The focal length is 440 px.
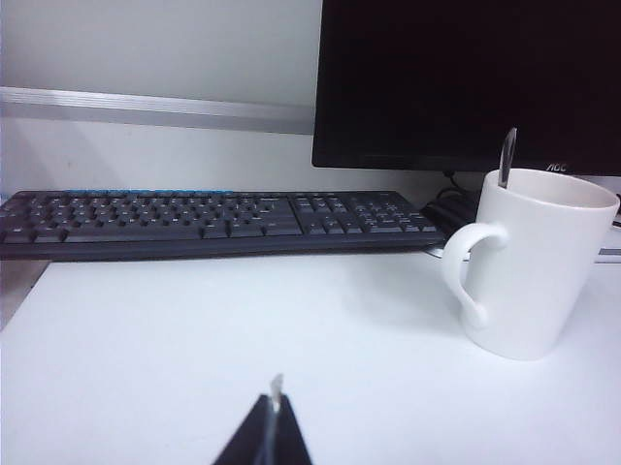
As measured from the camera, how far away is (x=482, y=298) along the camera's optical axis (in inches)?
12.64

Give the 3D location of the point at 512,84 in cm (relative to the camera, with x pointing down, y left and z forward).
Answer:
(-14.8, -19.2, 43.9)

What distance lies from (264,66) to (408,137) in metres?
0.24

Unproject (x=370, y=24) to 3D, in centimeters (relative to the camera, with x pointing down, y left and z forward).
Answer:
(-18.9, -4.6, 39.9)

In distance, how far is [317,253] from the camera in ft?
1.47

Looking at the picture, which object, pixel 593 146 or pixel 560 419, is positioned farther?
pixel 593 146

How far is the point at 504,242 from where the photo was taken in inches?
11.59

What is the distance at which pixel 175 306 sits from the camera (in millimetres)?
345

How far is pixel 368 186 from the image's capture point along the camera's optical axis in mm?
643

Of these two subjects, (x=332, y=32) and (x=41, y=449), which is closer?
(x=41, y=449)

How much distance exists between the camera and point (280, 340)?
1.049 feet

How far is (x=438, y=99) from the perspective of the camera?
43.6 centimetres

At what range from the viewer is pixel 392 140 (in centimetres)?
44.9

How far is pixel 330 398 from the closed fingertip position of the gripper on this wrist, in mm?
191

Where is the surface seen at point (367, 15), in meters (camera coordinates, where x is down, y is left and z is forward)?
(-0.196, -0.043, 0.395)

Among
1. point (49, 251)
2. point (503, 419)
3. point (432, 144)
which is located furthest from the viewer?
point (432, 144)

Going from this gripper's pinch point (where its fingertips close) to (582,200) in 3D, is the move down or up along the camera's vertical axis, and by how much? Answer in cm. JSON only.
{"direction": "up", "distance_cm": 6.2}

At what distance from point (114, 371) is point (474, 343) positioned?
254mm

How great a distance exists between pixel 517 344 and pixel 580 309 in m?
0.12

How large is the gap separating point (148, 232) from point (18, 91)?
0.30 m

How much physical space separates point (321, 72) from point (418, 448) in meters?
0.33

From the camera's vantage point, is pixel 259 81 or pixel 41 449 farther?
pixel 259 81

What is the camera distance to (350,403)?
10.70 inches

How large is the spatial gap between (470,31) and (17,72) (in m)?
0.53

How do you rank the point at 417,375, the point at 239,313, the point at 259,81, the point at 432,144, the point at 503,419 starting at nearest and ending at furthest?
the point at 503,419 → the point at 417,375 → the point at 239,313 → the point at 432,144 → the point at 259,81

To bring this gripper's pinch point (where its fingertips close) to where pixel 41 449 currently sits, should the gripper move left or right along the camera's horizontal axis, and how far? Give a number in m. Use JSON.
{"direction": "left", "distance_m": 0.132}

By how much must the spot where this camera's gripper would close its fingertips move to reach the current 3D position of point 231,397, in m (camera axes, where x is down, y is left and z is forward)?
(0.062, 0.044, 0.172)
